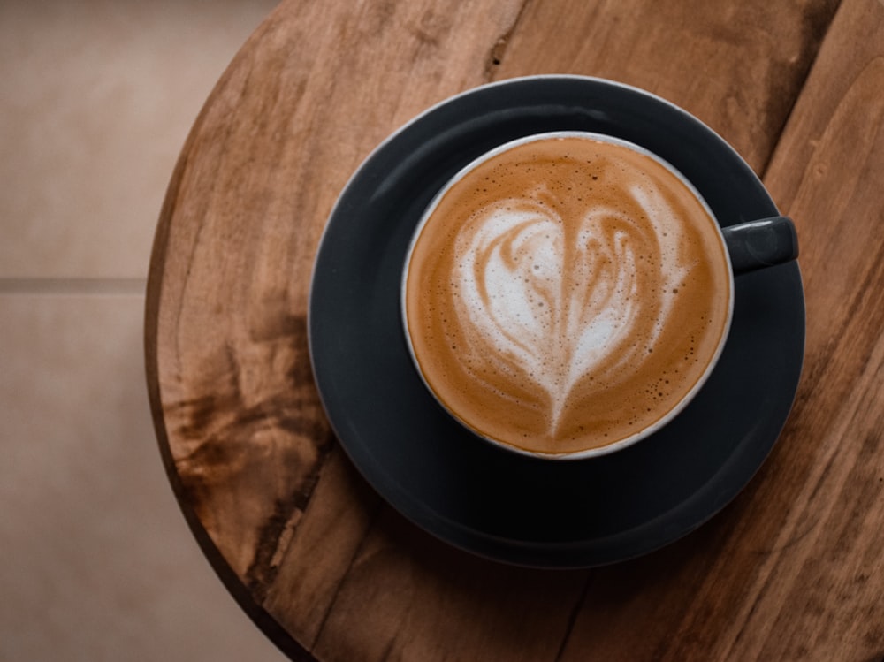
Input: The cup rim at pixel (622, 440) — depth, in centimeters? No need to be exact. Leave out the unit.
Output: 34
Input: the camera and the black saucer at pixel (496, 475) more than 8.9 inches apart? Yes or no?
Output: Yes.
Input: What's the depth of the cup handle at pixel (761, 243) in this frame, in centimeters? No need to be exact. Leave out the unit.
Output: 34
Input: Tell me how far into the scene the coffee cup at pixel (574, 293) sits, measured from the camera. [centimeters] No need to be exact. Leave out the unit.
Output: 34
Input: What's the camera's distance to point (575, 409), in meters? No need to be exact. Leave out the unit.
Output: 0.34
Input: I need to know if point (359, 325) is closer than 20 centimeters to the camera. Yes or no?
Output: No.
